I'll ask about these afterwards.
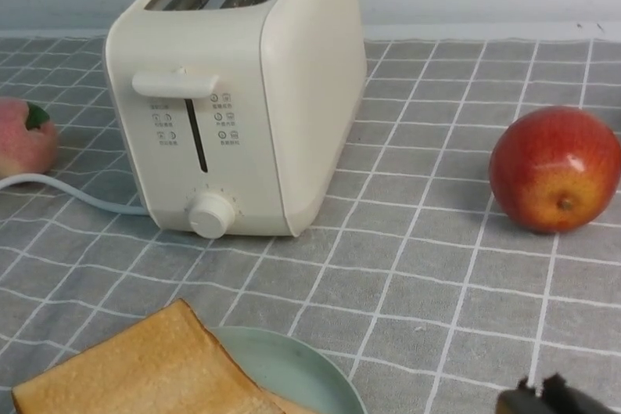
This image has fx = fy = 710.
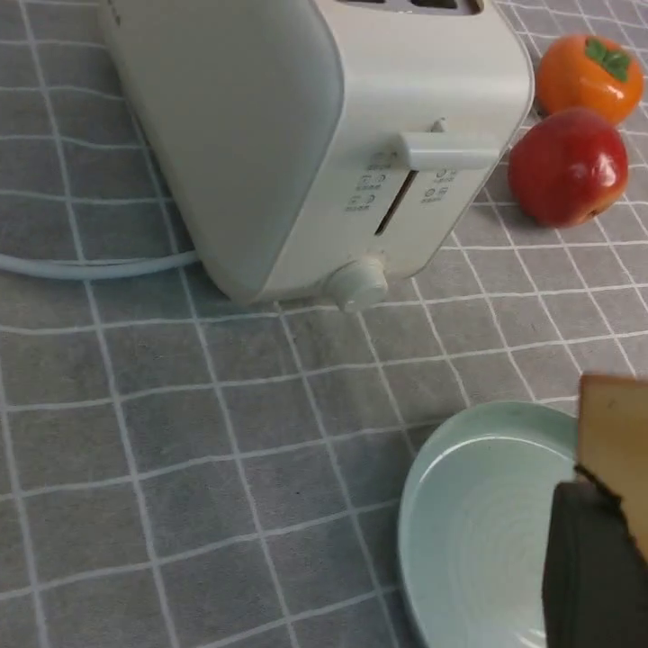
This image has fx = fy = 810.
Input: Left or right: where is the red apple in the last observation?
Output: right
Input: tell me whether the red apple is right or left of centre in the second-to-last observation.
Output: right
